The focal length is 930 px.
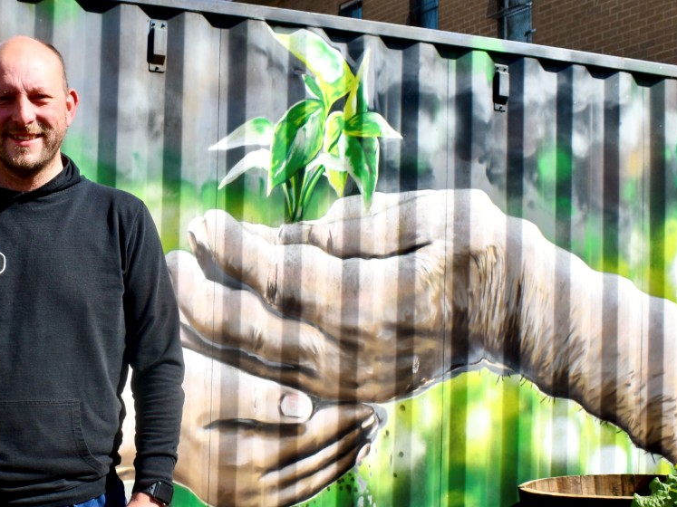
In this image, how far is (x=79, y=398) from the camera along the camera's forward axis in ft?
7.09

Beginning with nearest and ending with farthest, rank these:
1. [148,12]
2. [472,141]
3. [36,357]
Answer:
[36,357] < [148,12] < [472,141]

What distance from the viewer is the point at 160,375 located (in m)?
2.30

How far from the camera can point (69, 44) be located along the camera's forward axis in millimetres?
3514

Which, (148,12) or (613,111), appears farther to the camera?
(613,111)

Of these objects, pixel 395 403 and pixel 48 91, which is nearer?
pixel 48 91

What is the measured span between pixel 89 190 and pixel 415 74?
2.22 m

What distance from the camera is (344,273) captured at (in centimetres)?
398

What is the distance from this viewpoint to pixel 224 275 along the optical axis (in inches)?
147

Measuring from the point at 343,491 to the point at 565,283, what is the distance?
1.49 metres

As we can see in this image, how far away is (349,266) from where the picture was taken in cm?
399

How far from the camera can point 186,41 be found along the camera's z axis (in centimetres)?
373

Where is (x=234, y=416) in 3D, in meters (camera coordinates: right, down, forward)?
(-0.42, 0.66, 3.73)

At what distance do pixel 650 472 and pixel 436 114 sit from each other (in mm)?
2135

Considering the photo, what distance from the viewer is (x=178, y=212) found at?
367 cm

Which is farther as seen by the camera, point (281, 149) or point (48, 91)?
point (281, 149)

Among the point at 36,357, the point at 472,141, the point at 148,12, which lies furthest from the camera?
the point at 472,141

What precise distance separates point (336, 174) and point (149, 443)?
1.96m

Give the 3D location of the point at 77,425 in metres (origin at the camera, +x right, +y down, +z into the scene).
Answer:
(-0.61, 0.40, 2.14)

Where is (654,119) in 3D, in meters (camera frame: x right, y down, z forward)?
(1.62, -0.69, 4.81)

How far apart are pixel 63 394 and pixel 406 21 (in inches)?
421

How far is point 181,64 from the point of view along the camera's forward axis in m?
3.72

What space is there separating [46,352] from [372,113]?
7.55 ft
